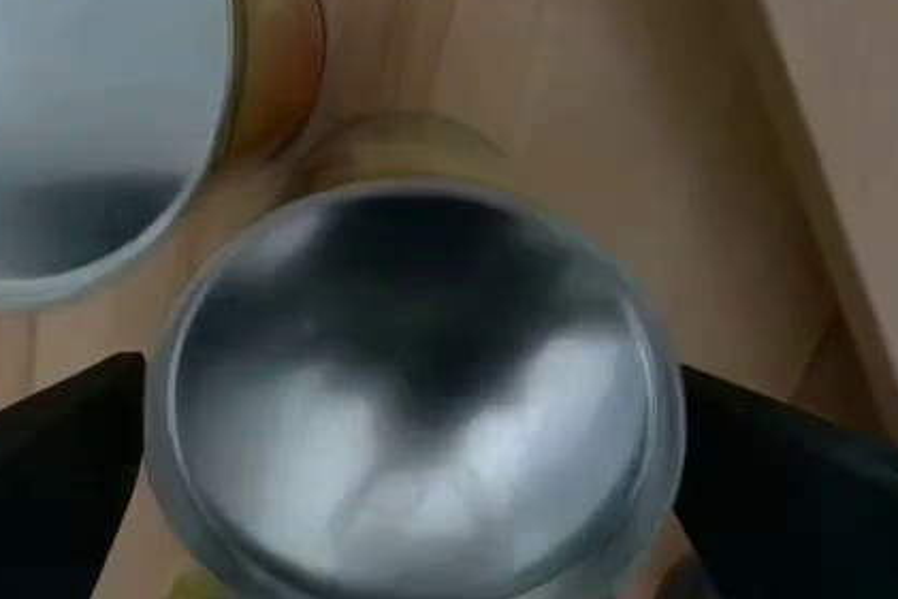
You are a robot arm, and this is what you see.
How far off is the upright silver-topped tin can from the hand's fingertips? Approximately 2.5cm.
